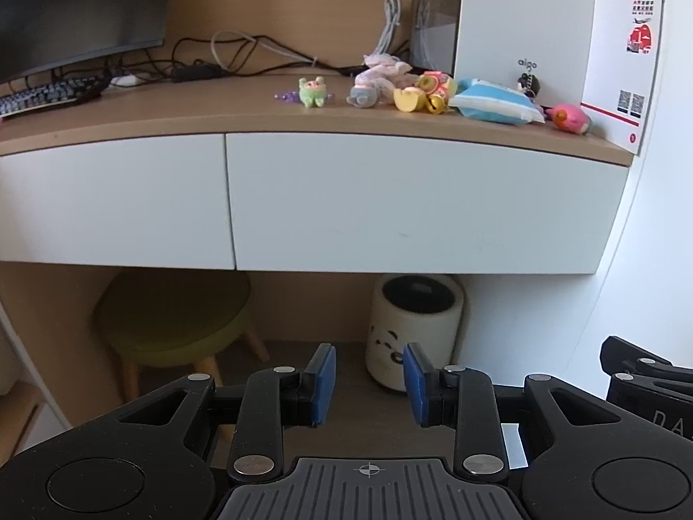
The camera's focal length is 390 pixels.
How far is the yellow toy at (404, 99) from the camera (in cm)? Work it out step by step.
True size ≈ 3.3 cm
Edges: (393, 101), (425, 97)
Apparent size = sqrt((425 - 393)^2 + (101 - 97)^2) = 32 px
Distance = focal length * true size / apparent size = 390 * 3.3 / 32 = 40.2 cm
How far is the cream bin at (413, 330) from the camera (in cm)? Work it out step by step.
True size ≈ 22.6 cm
Edges: (368, 326), (455, 339)
Apparent size = sqrt((455 - 368)^2 + (339 - 326)^2) = 88 px
Distance = focal length * true size / apparent size = 390 * 22.6 / 88 = 100.2 cm
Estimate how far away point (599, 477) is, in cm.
5.2
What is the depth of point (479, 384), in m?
0.090
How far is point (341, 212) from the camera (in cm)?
39.2
